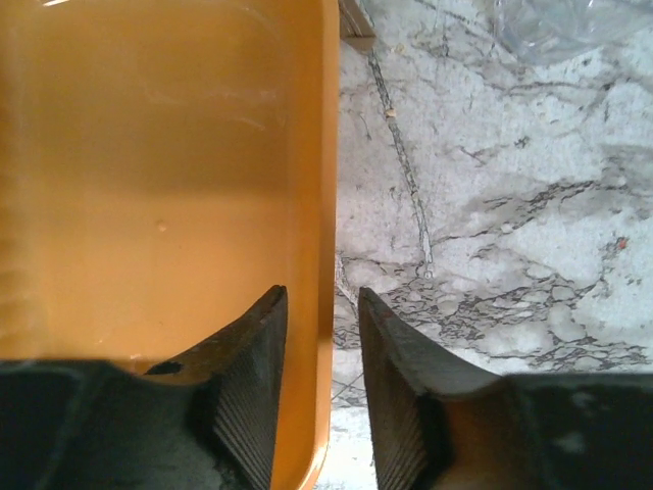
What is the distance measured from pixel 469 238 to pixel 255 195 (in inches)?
4.47

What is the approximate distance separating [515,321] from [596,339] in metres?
0.048

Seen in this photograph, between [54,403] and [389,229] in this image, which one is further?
[389,229]

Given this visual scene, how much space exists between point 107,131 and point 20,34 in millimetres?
52

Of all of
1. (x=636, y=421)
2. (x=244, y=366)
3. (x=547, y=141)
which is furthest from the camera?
(x=547, y=141)

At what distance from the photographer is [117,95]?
0.629 feet

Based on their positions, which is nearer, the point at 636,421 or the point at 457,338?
the point at 636,421

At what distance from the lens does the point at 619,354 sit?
22.0cm

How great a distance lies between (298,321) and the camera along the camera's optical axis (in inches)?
7.96

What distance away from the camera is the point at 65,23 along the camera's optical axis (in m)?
0.182

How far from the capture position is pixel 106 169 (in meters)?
0.197

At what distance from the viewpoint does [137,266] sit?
205mm

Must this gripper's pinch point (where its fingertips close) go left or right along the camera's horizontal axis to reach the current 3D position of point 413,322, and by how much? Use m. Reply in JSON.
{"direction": "right", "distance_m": 0.053}

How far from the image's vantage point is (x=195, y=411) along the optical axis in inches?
2.37

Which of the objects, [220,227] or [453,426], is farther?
[220,227]

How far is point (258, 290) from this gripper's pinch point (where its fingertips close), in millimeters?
64

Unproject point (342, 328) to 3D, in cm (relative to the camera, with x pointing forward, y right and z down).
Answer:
(21.4, 0.9, 4.4)

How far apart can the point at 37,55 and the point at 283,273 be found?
0.153 metres

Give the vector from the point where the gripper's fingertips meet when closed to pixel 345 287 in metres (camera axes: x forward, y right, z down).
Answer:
(0.061, 0.016, 0.004)

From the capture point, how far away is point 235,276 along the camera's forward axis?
0.676 ft

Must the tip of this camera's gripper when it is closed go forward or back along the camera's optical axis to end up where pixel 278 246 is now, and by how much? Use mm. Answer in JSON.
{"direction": "forward", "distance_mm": 55}

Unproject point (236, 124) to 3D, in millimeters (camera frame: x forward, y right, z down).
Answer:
(196, -44, -60)

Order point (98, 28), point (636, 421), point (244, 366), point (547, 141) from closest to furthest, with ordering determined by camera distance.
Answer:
point (636, 421), point (244, 366), point (98, 28), point (547, 141)

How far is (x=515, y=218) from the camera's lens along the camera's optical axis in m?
0.210

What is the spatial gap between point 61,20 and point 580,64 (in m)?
0.252

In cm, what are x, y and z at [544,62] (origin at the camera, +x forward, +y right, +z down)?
(20.1, 11.1, -9.3)
